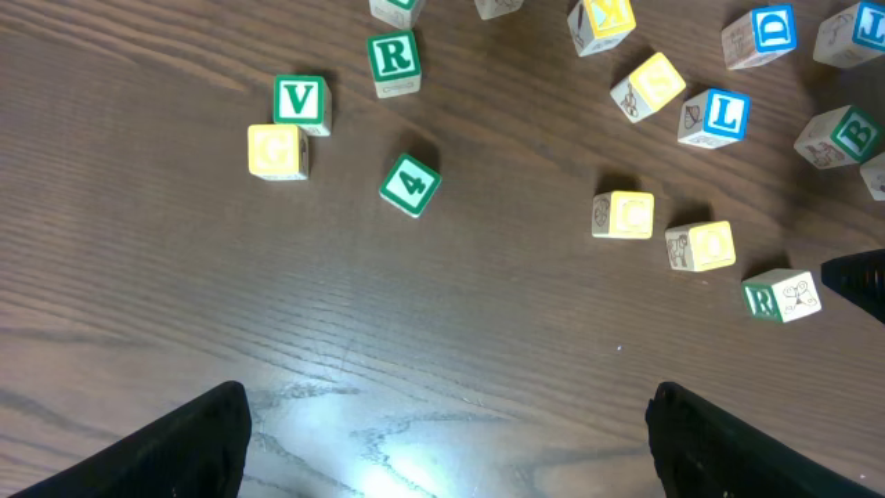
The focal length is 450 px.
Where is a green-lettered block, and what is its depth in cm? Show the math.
Pixel: (394, 61)
Opposite edges: (372, 68), (418, 59)
Size in the image = √((418 − 372)² + (68 − 59)²) = 47 px
Physical size ≈ 2.9 cm
Distance from the camera = focal length × physical size ÷ size in the image = 450 × 2.9 ÷ 47 = 27.8 cm
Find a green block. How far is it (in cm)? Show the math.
Pixel: (412, 180)
Opposite edges: (396, 207), (423, 165)
Size in the image = √((423 − 396)² + (207 − 165)²) = 50 px
Physical size ≈ 3.1 cm
Distance from the camera = focal length × physical size ÷ size in the image = 450 × 3.1 ÷ 50 = 27.9 cm
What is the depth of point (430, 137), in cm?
31.3
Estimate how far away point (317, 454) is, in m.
0.31
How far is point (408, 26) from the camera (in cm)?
30.1
